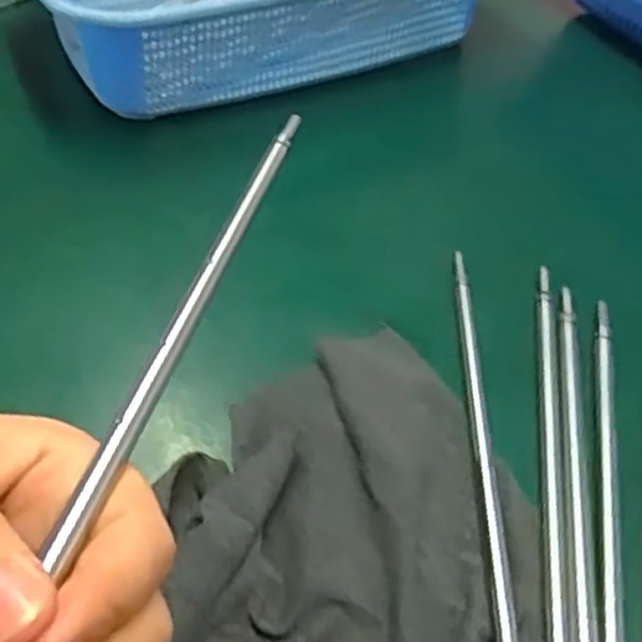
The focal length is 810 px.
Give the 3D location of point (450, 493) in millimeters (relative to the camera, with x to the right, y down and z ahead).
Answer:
(48, 65, 337)

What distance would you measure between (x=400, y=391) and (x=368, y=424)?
0.082ft

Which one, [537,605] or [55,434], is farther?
[537,605]

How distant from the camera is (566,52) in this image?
62.5cm

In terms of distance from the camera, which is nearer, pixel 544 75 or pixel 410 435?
pixel 410 435

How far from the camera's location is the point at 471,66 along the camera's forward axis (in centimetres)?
64.8

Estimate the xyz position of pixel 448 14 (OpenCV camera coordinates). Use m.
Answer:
(0.092, -0.220, 0.570)

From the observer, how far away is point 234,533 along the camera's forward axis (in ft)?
0.994

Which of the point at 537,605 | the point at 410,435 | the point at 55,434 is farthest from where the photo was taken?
the point at 410,435

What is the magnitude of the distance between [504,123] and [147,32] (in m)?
0.302

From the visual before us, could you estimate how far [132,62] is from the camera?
18.47 inches

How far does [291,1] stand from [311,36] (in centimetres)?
3.7

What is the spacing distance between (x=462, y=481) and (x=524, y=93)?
38.7 centimetres

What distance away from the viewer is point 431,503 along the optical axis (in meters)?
0.331

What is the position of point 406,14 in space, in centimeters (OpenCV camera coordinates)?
(5.9, -21.0, 54.2)

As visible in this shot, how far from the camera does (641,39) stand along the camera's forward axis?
1.905ft

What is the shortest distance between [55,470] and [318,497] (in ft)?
0.475

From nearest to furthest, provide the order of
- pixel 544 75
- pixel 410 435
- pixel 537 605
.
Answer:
pixel 537 605 < pixel 410 435 < pixel 544 75

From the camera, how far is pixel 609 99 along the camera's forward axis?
58.3cm

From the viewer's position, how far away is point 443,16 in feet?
1.868

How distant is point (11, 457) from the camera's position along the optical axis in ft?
0.662

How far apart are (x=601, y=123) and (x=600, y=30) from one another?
8.5 centimetres

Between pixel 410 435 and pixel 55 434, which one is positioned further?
pixel 410 435
